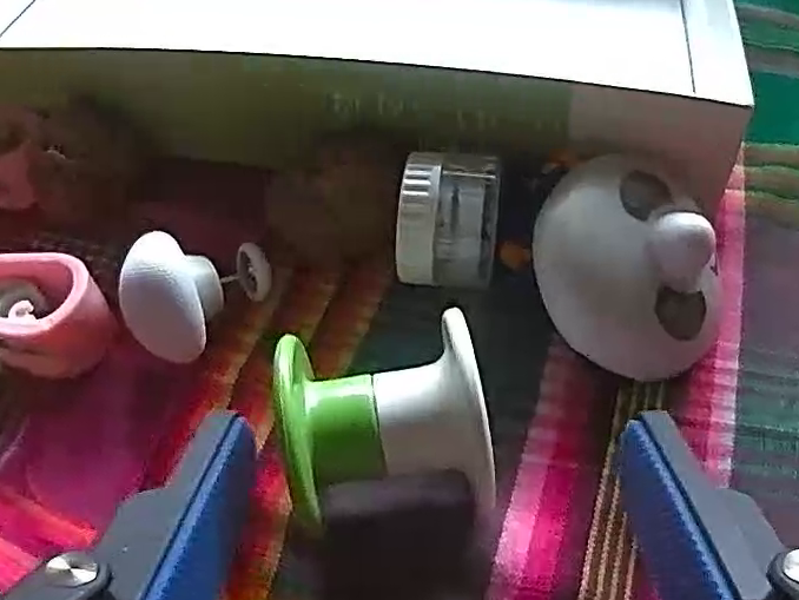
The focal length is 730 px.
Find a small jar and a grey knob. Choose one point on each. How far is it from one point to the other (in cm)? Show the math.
Small jar: pixel (448, 218), depth ≈ 13.4 cm
Grey knob: pixel (164, 295), depth ≈ 12.7 cm
Difference in the image plane ≈ 5.4 cm
Depth difference = 13.4 - 12.7 = 0.7 cm
Distance = √(difference in the image plane² + depth difference²) = √(5.4² + 0.7²) = 5.4 cm
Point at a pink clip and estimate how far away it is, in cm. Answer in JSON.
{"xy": [24, 317], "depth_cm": 13.0}
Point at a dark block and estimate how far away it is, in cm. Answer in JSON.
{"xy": [394, 531], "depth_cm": 11.8}
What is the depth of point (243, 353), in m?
0.142
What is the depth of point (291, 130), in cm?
16.3
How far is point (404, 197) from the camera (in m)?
0.135
